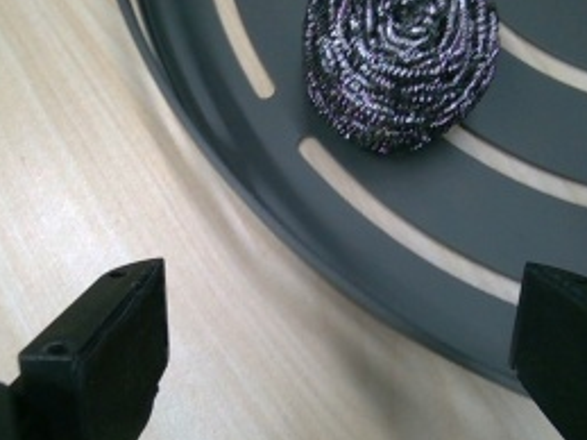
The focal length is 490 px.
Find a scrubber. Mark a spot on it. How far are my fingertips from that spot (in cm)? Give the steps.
Where the fingertips would meet: pixel (330, 280), depth ≈ 11.2 cm
Scrubber: pixel (402, 57), depth ≈ 14.3 cm
Forward = object depth - fingertip depth = 14.3 - 11.2 = 3.1 cm
Right of the fingertips ≈ 2.3 cm
Down from the fingertips ≈ -6.3 cm
Distance = √(forward² + right² + down²) = √(3.1² + 2.3² + (-6.3)²) = 7.4 cm
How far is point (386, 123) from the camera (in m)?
0.150
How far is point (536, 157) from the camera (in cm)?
17.3
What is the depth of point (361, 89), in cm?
14.7
